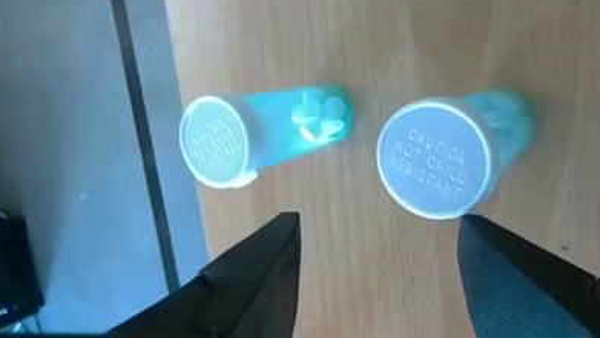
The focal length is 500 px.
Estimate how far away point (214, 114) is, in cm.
13.7
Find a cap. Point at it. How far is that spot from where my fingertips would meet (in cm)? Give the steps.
Where the fingertips would meet: pixel (389, 238), depth ~ 11.0 cm
Cap: pixel (215, 123), depth ~ 13.7 cm
Forward = object depth - fingertip depth = 13.7 - 11.0 = 2.7 cm
Right of the fingertips ~ -4.5 cm
Down from the fingertips ~ -2.7 cm
Distance = sqrt(forward**2 + right**2 + down**2) = sqrt(2.7**2 + (-4.5)**2 + (-2.7)**2) = 5.9 cm
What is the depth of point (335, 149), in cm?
18.8
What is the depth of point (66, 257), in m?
2.175
